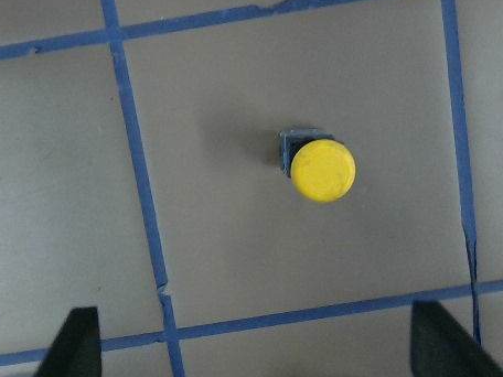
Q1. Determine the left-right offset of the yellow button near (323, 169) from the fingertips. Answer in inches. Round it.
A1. right by 2

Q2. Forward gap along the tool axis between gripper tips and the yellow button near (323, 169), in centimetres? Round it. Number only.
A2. 15

